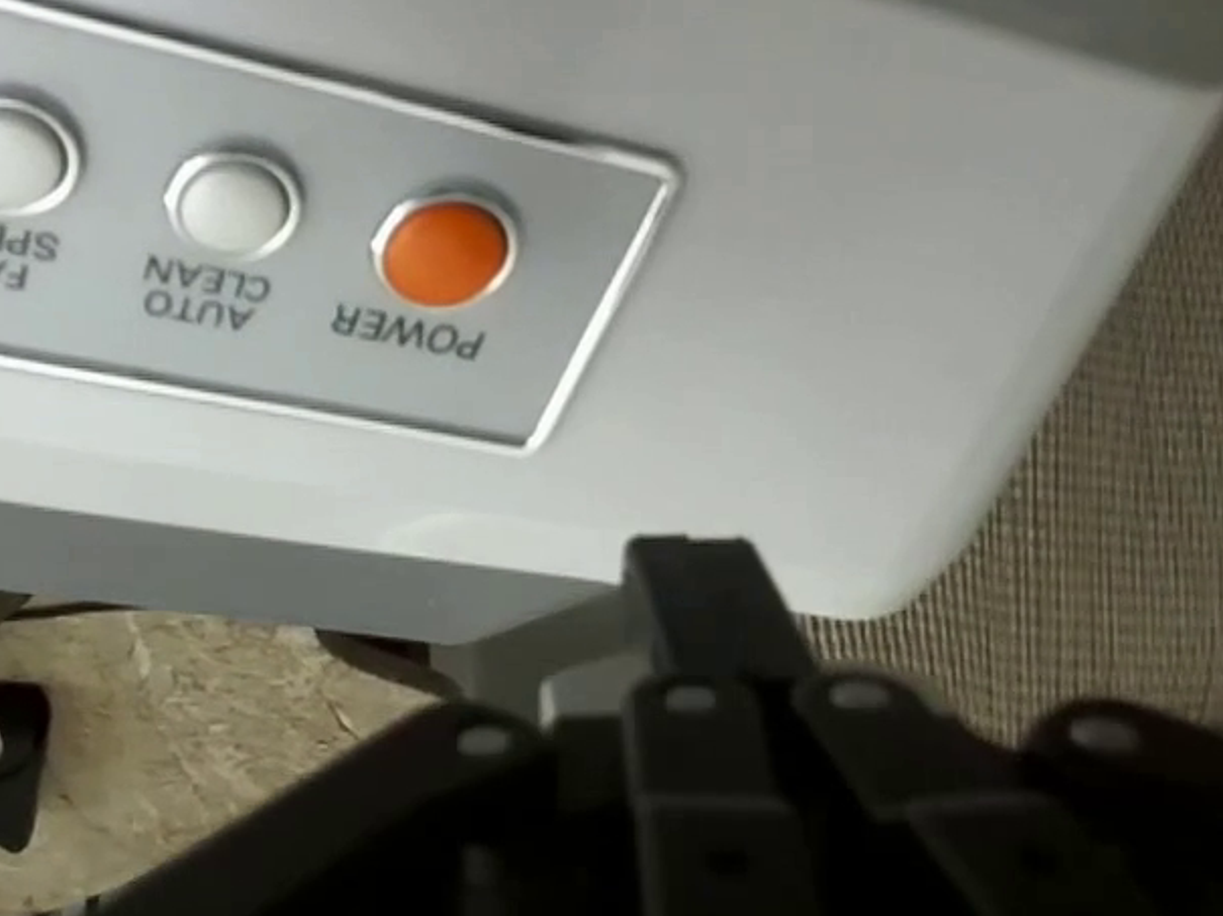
A grasp on the orange power button @ 445,249 requires a jaw opening of about 17 millimetres.
In this image, the depth of the orange power button @ 445,249 is roughly 178 millimetres.
